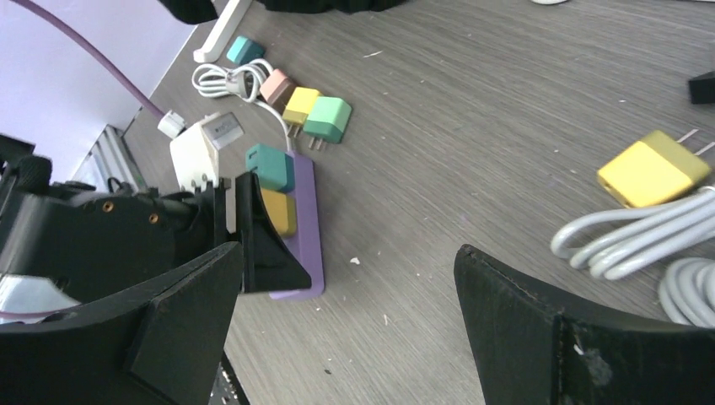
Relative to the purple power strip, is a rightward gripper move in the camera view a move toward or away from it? away from
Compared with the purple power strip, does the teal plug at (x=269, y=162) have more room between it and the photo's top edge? no
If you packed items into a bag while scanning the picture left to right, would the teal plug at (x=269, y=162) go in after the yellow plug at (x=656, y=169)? no
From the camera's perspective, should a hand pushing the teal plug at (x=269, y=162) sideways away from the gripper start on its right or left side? right
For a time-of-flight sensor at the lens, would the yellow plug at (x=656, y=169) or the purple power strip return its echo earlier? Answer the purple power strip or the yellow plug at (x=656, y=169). the yellow plug
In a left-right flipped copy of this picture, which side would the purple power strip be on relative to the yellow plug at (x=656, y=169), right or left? right
